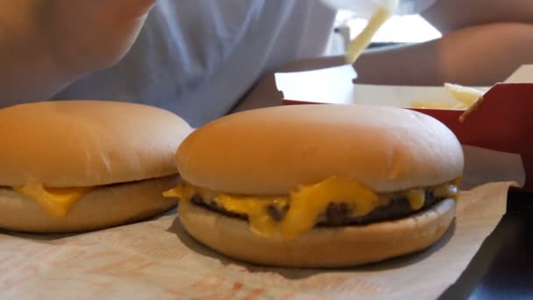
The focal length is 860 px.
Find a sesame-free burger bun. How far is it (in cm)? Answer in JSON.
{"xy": [319, 183], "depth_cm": 29.3}
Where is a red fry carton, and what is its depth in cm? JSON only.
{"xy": [475, 133], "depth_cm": 37.6}
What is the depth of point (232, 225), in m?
0.309
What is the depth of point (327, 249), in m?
0.299
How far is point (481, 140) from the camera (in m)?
0.377
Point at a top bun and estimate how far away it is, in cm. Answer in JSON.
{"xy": [321, 149], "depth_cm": 29.7}
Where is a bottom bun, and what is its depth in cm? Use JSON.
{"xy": [317, 239], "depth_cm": 29.7}
